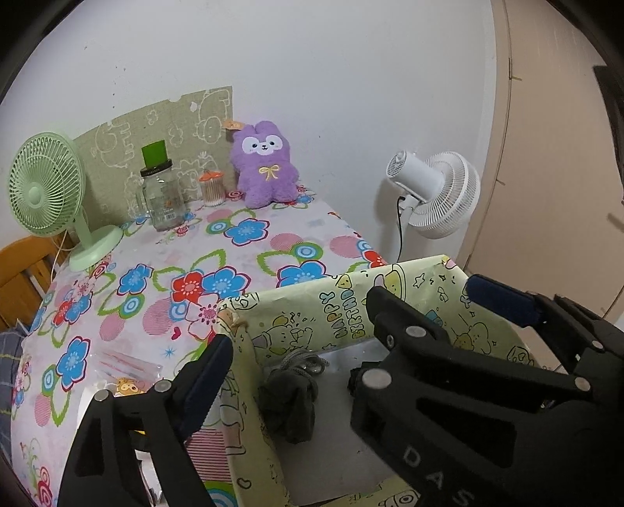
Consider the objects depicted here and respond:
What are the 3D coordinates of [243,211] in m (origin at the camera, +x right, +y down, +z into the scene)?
(-0.147, -0.127, 0.474)

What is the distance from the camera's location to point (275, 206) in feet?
1.613

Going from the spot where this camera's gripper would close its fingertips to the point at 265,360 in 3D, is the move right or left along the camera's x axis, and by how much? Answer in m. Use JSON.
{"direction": "left", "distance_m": 0.041}

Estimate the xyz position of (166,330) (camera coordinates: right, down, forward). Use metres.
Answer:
(-0.179, 0.070, 0.245)

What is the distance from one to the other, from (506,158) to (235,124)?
3.388 feet

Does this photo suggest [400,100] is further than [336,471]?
Yes

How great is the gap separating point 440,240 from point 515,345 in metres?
1.076

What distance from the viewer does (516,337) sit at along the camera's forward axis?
12.1 centimetres

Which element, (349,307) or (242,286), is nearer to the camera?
(349,307)

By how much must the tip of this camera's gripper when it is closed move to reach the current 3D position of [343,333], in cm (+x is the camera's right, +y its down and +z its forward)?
(2.4, 1.6, 6.7)

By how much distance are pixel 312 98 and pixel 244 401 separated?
0.653 metres

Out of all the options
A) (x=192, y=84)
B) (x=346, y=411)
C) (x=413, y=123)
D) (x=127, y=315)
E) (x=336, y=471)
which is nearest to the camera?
(x=336, y=471)

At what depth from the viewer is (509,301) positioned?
0.335 feet

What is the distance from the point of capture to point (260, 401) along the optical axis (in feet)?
0.457

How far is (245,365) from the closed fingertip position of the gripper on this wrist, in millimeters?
55

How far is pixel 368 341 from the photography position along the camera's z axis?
0.224 metres

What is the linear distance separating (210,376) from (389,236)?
91.5cm

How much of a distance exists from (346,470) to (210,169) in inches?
24.93

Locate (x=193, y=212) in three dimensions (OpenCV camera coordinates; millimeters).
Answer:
(-277, -139, 489)

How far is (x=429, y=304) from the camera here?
21.1cm

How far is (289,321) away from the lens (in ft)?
0.570

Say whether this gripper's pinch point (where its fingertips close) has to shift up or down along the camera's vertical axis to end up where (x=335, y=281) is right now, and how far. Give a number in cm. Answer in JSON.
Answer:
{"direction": "up", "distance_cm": 2.8}

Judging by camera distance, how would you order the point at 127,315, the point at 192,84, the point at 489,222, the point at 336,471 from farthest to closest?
the point at 489,222 → the point at 192,84 → the point at 127,315 → the point at 336,471

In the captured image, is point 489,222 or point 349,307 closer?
point 349,307

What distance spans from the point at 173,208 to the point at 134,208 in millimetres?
206

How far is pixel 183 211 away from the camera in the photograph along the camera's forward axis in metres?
0.449

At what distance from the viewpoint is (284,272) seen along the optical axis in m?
0.326
